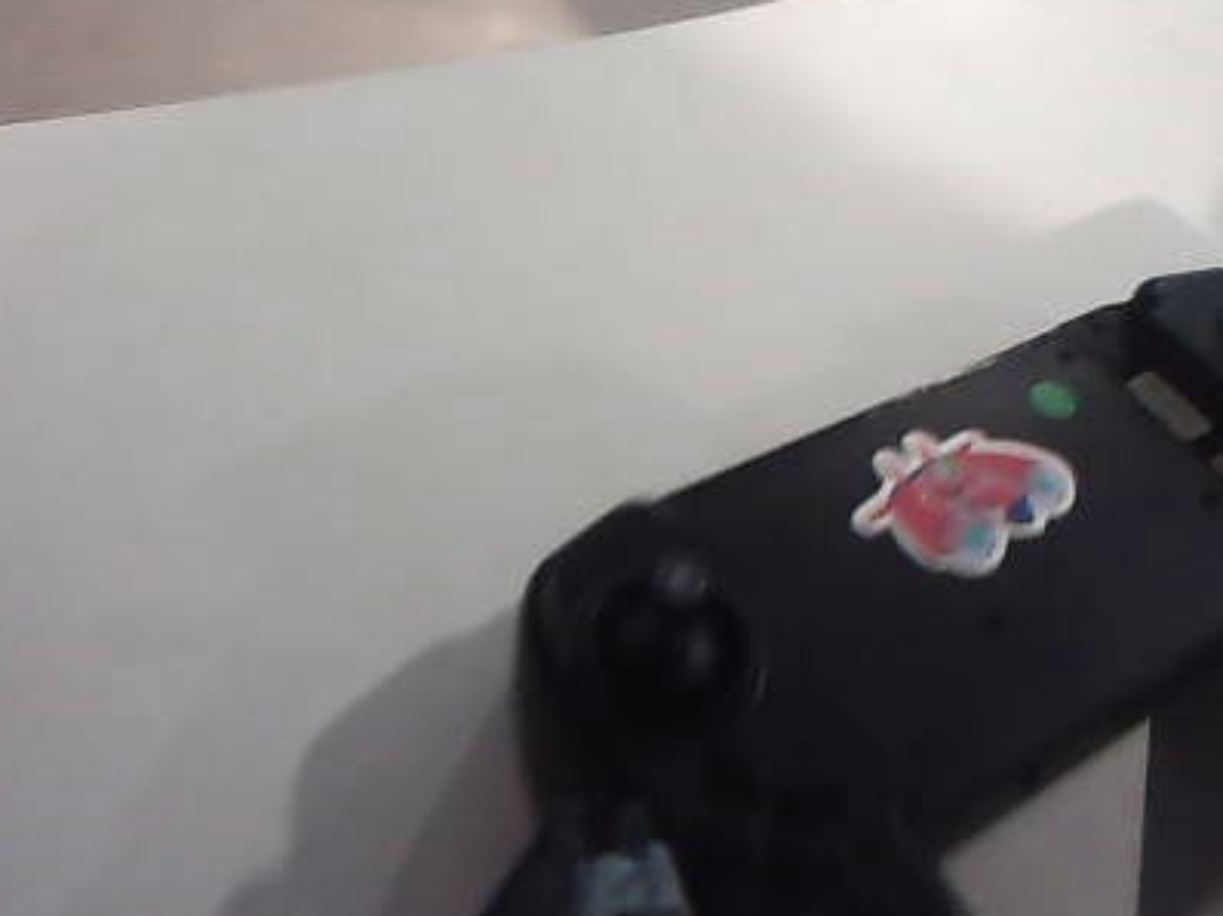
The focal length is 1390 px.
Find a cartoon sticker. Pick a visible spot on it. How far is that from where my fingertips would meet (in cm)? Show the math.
Where the fingertips would meet: at (590, 861), depth ~ 9.5 cm
Cartoon sticker: at (963, 496), depth ~ 28.8 cm
Forward = object depth - fingertip depth = 28.8 - 9.5 = 19.3 cm
Right of the fingertips ~ 5.8 cm
Down from the fingertips ~ 0.2 cm
Distance = sqrt(forward**2 + right**2 + down**2) = sqrt(19.3**2 + 5.8**2 + 0.2**2) = 20.2 cm
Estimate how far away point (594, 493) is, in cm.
30.0
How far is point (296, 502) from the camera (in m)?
0.280
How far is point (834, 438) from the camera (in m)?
0.290
